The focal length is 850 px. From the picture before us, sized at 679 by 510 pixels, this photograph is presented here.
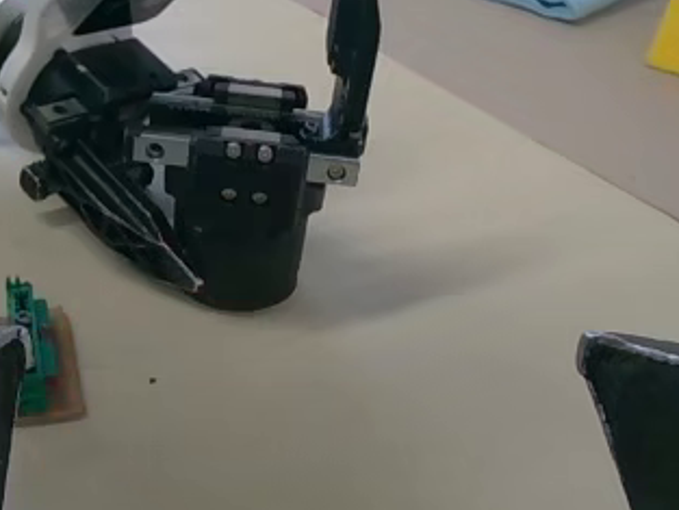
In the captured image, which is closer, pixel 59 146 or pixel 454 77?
pixel 59 146

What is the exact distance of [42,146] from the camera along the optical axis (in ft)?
0.999

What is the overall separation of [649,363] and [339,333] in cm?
20.4

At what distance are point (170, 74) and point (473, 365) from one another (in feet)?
0.475

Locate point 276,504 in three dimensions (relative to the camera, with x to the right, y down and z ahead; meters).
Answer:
(-0.017, 0.068, 0.229)

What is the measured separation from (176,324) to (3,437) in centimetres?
19.6

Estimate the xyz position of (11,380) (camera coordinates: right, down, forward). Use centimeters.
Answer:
(-3.8, 1.5, 9.4)

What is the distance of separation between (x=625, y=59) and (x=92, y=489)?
463 mm

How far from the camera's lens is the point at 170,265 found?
29.3cm

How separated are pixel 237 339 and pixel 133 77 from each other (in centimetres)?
9.8

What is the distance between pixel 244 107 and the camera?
11.09 inches

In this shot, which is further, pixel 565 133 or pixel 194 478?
pixel 565 133

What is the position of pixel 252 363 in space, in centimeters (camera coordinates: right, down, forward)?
(-2.9, 3.5, 27.5)

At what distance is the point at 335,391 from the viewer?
0.886 feet

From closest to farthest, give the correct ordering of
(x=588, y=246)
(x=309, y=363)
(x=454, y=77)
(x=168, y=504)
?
(x=168, y=504) → (x=309, y=363) → (x=588, y=246) → (x=454, y=77)

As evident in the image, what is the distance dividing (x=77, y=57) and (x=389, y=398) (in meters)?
0.160

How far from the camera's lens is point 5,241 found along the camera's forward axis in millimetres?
309

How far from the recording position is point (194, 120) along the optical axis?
28.1 cm

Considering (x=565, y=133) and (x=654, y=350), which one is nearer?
(x=654, y=350)

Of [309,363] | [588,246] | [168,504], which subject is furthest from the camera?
[588,246]

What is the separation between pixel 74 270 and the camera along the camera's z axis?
11.85 inches

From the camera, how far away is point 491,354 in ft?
0.974

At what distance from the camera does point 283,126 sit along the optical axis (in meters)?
0.283
